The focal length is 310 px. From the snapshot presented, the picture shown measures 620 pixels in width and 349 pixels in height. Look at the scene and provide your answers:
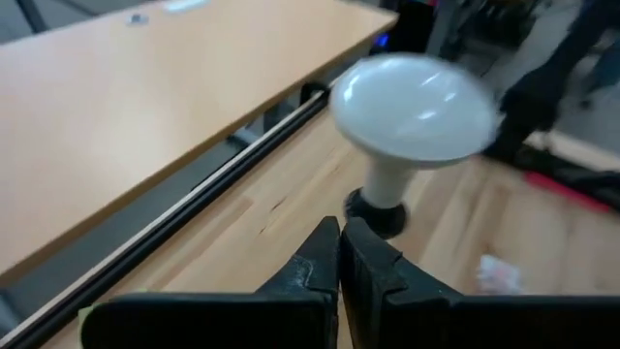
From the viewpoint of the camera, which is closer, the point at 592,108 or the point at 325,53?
the point at 325,53

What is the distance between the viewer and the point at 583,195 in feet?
1.813

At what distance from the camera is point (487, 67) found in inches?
104.53

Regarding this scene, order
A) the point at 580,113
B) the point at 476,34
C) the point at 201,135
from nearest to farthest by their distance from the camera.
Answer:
the point at 201,135, the point at 580,113, the point at 476,34

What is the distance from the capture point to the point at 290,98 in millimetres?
819

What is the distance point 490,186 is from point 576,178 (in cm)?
14.6

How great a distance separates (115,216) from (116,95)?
1.113 ft

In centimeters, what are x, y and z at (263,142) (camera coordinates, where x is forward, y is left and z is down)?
(59.8, 9.3, -6.4)

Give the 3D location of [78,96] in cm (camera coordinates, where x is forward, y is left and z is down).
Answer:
(70.7, 53.2, -18.3)

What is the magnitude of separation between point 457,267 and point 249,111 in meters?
0.519

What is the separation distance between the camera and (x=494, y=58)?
108.20 inches

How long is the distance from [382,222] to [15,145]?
690 millimetres

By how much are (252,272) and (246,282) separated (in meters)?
0.016

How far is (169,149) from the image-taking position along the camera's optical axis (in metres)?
0.612

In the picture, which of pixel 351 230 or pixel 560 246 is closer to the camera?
pixel 351 230

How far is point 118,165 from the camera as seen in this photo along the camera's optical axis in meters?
0.575

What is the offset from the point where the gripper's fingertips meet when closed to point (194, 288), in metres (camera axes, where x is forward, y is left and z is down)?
(0.302, 0.166, 0.128)

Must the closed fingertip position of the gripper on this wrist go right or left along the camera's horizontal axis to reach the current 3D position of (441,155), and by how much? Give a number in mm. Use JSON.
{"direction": "right", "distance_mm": 112}

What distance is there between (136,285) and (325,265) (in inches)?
16.98

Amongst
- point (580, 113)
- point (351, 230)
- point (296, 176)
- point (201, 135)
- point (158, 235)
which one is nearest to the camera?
point (351, 230)

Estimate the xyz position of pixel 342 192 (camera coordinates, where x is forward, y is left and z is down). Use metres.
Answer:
(0.542, -0.052, 0.027)

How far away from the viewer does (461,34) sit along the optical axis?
2.715 metres

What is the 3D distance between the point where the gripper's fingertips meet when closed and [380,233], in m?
0.387

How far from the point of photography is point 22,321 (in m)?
0.404

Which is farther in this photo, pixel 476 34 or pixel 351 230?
pixel 476 34

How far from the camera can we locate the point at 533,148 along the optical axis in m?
0.610

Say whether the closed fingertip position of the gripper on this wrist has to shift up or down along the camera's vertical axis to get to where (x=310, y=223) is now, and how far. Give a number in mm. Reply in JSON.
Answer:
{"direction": "down", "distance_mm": 54}
